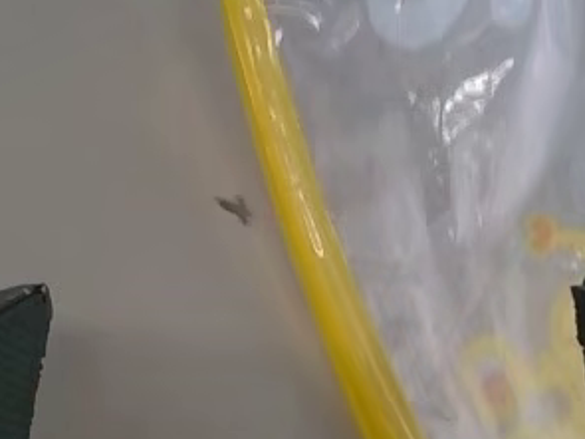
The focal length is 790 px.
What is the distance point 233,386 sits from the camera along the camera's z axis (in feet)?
0.490

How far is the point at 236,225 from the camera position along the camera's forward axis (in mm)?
172

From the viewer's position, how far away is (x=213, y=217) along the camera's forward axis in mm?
169

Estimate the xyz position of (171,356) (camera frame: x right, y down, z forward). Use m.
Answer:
(-0.023, 0.026, 0.144)

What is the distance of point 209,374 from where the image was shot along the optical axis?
147mm

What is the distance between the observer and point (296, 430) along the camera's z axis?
0.153 m

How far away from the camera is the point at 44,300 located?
0.337ft

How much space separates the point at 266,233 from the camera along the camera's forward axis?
0.176 meters

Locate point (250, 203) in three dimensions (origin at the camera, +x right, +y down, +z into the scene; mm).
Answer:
(-10, -4, 177)

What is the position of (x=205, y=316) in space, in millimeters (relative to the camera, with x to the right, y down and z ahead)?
(-18, 19, 154)

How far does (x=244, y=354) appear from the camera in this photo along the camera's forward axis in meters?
0.155

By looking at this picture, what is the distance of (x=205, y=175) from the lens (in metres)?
0.173
